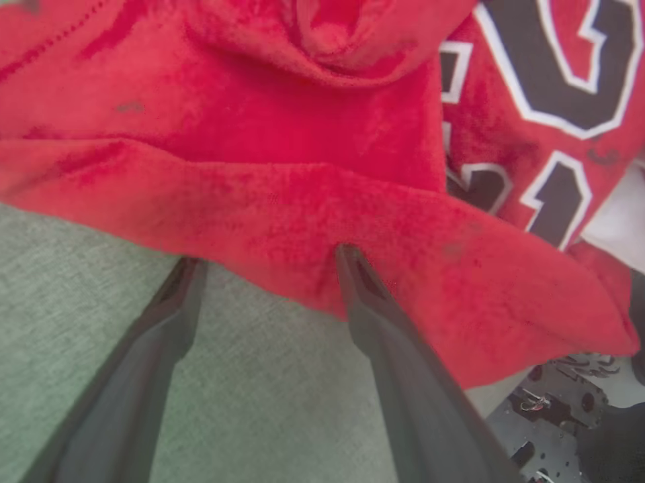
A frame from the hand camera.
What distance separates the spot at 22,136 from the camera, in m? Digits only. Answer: 0.074
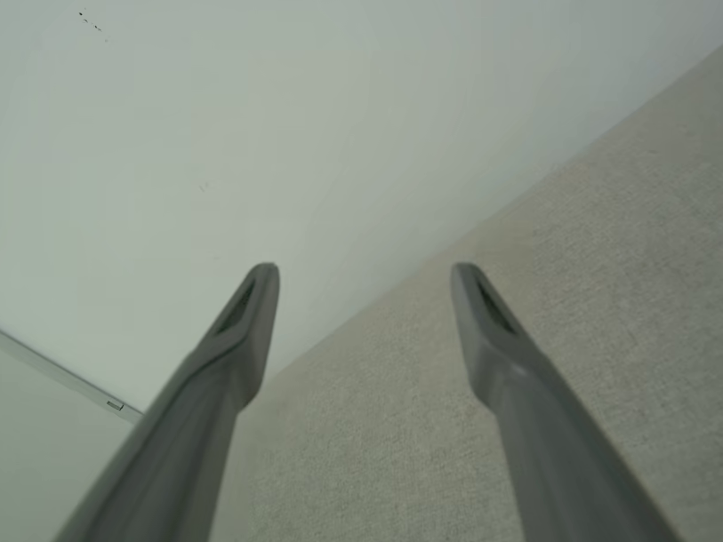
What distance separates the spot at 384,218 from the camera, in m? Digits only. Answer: 0.678
